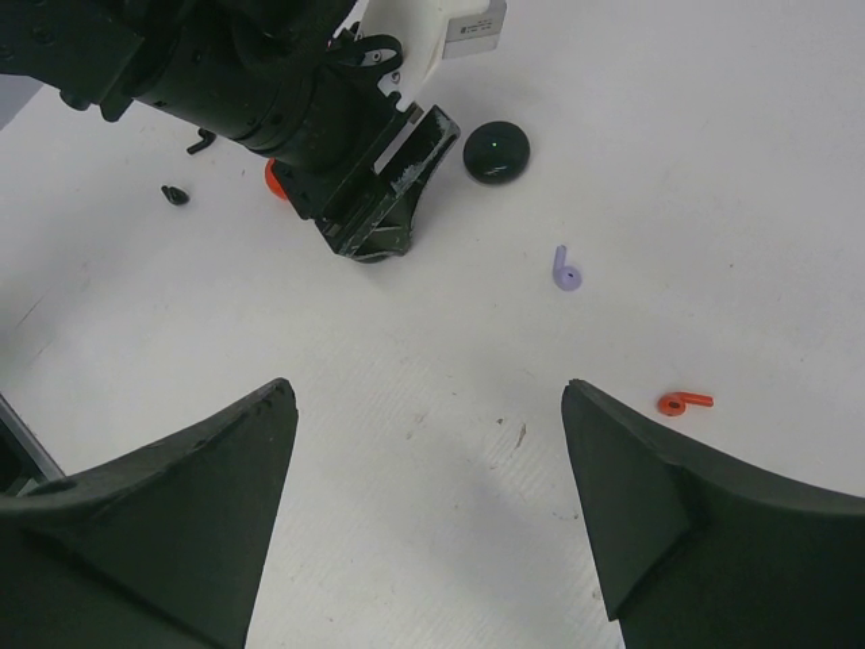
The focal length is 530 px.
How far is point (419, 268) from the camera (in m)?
0.385
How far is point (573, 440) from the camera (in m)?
0.142
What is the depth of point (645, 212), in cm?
35.9
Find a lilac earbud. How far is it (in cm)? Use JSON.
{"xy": [565, 276], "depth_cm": 34.7}
